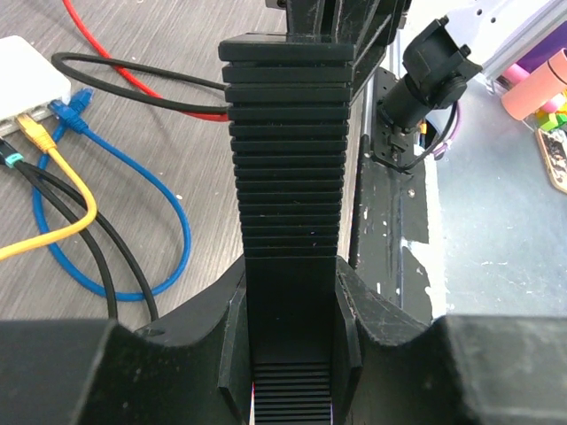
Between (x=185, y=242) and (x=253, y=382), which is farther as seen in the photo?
(x=185, y=242)

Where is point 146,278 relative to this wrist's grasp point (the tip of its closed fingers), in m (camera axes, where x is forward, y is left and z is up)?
(0.173, 0.116, -0.036)

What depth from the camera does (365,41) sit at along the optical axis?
7.23 inches

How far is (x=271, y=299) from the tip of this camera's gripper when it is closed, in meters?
0.046

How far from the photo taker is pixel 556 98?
778 mm

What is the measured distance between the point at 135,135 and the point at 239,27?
0.245 metres

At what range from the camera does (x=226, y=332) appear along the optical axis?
0.083m

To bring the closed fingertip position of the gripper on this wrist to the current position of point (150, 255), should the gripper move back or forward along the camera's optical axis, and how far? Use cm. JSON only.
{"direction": "forward", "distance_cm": 18.2}

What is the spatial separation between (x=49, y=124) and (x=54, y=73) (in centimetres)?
4.5

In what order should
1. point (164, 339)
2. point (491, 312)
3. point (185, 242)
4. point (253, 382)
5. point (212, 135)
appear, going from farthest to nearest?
point (491, 312), point (212, 135), point (185, 242), point (253, 382), point (164, 339)

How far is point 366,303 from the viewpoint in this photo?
0.092 meters

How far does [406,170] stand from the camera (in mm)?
531

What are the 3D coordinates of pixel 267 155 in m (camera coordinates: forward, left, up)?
(0.087, 0.003, 0.013)

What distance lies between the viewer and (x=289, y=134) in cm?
8.4

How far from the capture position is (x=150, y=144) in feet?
1.249

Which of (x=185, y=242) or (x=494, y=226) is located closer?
(x=185, y=242)

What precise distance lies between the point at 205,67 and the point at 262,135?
16.41 inches

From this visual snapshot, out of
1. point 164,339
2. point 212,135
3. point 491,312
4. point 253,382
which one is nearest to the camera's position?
point 164,339

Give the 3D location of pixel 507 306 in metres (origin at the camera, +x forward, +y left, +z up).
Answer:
(0.497, -0.299, -0.126)

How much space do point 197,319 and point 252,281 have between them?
2.3 cm

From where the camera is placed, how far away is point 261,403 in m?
0.115

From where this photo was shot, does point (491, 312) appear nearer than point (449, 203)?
Yes

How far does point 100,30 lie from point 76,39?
31 millimetres

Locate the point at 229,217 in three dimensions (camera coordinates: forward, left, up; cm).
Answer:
(38.2, 5.3, -0.5)

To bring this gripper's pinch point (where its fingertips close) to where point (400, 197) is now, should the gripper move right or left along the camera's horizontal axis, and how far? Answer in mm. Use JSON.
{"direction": "right", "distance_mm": 154}

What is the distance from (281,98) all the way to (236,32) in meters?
0.492

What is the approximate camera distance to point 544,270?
57.3 centimetres
